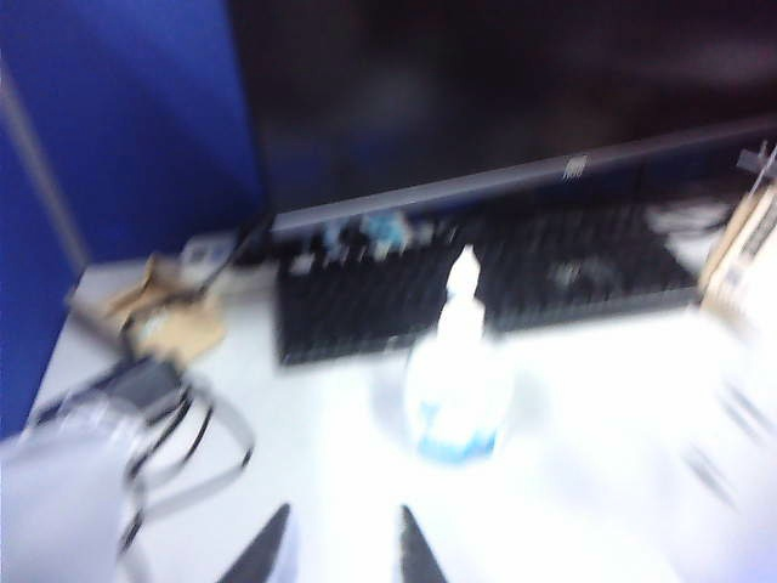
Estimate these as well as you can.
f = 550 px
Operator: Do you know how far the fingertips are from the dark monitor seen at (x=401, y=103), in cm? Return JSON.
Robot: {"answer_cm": 41.4}
